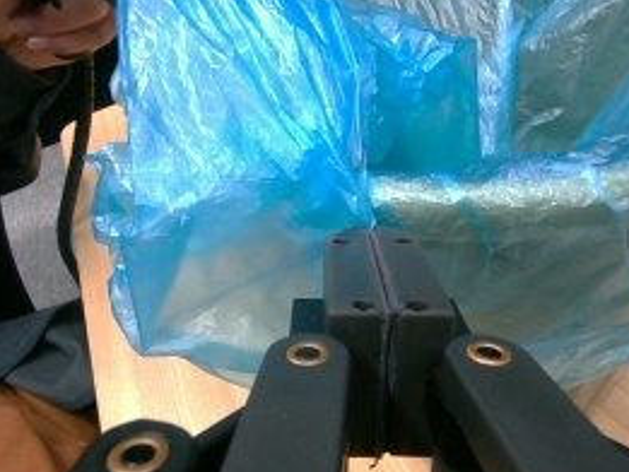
<question>What's the range from the camera to the spot at [550, 42]?</question>
<answer>8.3 inches from the camera.</answer>
<question>Identify whichever of the spot at [32, 328] and the spot at [302, 379] lies farther from the camera.</question>
<answer>The spot at [32, 328] is further away.</answer>
<question>I'd like the distance from the camera to the spot at [449, 386].</question>
<answer>Looks like 2.7 inches.</answer>
<question>Not the pixel distance, the real one: how far is the spot at [449, 386] from the spot at [32, 328]?</question>
<answer>I'd say 17.7 inches.</answer>
<question>Let me know the depth of the spot at [413, 338].</question>
<answer>About 3.0 inches.</answer>
<question>Check: the spot at [37, 263] nearer than 27 inches to camera?</question>
<answer>no</answer>
<question>Give an estimate of the distance between the spot at [283, 352] and the spot at [413, 338].</question>
<answer>Around 0.8 inches, point to point.</answer>
